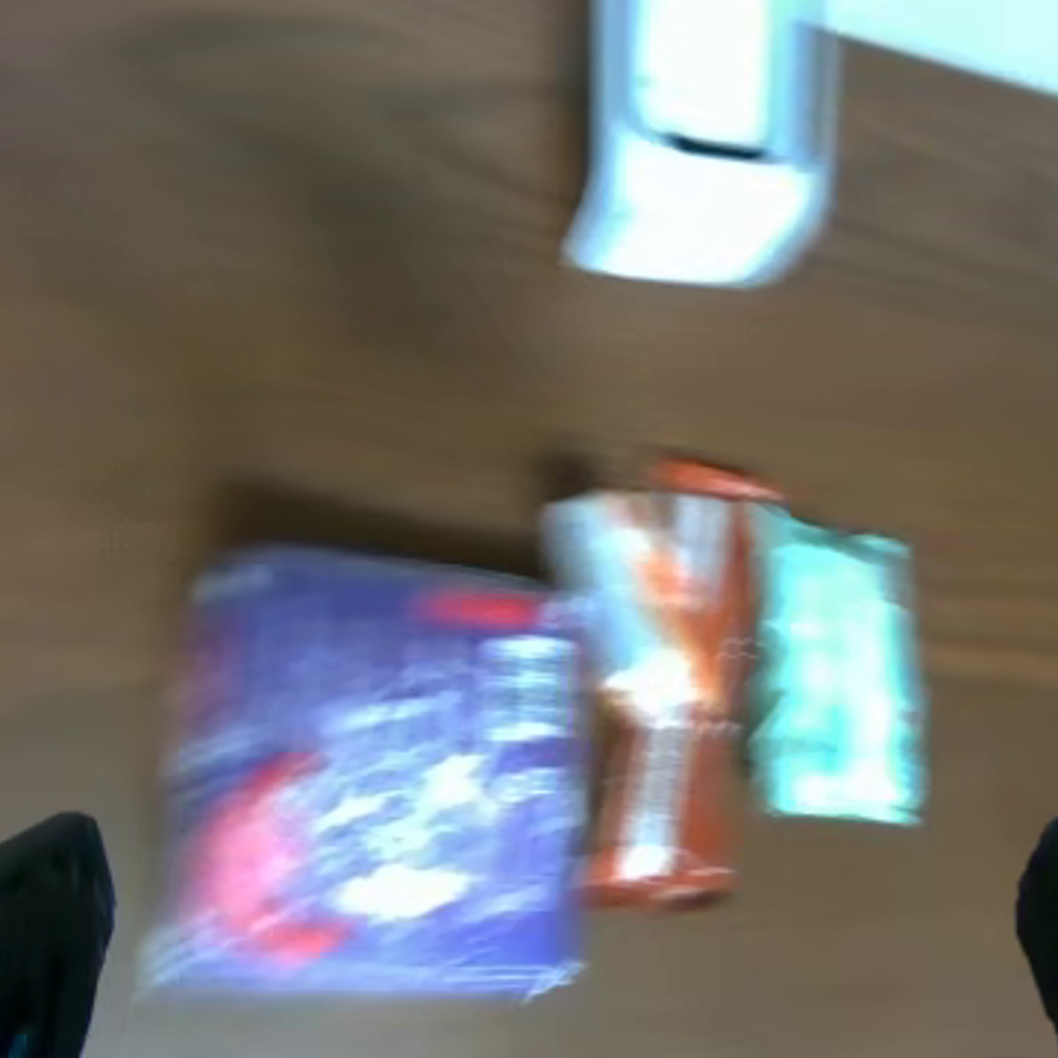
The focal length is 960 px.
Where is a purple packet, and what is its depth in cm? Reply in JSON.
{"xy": [374, 759], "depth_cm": 28.2}
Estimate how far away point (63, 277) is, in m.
0.34
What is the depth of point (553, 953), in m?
0.30
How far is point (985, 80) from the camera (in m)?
0.54
